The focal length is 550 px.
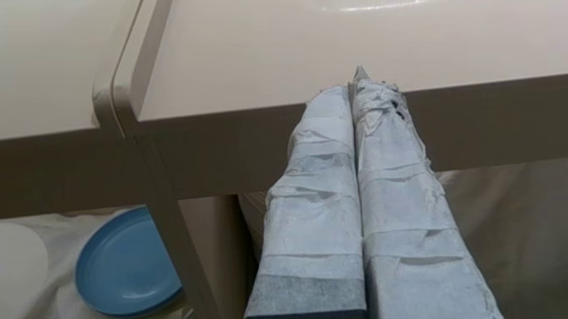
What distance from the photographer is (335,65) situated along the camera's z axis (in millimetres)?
440

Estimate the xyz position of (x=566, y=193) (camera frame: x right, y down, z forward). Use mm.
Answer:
(348, 42, 654)

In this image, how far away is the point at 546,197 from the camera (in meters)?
0.655

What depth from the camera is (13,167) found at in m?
0.454

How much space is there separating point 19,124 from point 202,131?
14.8cm

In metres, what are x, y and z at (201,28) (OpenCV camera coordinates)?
(-0.079, -0.126, 0.514)

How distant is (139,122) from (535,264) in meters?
0.561

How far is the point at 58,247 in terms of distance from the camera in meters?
0.878

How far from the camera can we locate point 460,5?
48.4 centimetres

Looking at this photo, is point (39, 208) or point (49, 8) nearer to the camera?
point (39, 208)

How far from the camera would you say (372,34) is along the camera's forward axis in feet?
1.534

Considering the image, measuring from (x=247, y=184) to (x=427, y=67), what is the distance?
0.598 feet

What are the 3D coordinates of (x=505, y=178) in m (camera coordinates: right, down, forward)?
(0.263, 0.022, 0.635)

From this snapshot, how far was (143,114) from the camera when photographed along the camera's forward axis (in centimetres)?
42.8

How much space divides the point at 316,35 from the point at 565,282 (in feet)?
1.711

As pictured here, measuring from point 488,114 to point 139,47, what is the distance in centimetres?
29.4

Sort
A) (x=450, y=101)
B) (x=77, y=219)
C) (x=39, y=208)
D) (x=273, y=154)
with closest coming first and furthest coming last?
(x=450, y=101)
(x=273, y=154)
(x=39, y=208)
(x=77, y=219)

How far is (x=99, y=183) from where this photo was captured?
18.62 inches

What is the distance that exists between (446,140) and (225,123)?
0.589ft

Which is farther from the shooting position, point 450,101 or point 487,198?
point 487,198

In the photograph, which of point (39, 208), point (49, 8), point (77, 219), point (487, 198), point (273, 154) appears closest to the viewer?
point (273, 154)

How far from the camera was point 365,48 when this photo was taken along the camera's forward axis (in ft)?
1.489

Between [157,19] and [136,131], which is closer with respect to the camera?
[136,131]
